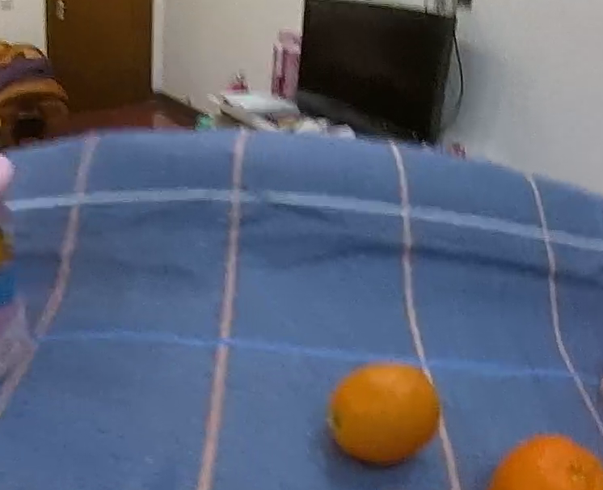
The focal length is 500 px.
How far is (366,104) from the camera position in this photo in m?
1.763

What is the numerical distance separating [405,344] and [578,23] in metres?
1.375

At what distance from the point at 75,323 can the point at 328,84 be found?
1854mm

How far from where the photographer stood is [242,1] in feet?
8.959

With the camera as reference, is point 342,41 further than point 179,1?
No

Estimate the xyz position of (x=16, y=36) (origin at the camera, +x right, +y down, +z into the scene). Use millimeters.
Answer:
(-2142, -1829, 3252)

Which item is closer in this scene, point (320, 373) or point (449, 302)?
point (320, 373)

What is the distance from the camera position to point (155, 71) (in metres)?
4.116

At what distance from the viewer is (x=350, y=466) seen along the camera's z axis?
16.6cm

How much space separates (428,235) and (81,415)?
0.199 metres

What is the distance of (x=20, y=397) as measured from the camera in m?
0.174

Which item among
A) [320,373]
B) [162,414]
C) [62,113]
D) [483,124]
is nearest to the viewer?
[162,414]

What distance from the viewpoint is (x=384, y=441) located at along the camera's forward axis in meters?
0.159

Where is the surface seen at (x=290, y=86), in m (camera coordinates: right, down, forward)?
(-0.039, -0.735, 2.206)

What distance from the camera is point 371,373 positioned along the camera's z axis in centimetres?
17.4

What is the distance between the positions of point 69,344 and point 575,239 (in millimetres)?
296

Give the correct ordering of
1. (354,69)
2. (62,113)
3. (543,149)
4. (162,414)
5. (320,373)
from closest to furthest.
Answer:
1. (162,414)
2. (320,373)
3. (543,149)
4. (354,69)
5. (62,113)

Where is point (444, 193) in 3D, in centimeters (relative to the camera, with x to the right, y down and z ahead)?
(8.4, -3.3, 28.5)

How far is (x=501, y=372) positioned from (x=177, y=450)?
0.160m

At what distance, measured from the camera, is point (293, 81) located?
2175mm

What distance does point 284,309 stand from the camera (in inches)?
9.42

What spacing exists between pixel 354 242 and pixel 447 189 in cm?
7.0

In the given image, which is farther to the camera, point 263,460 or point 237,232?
point 237,232
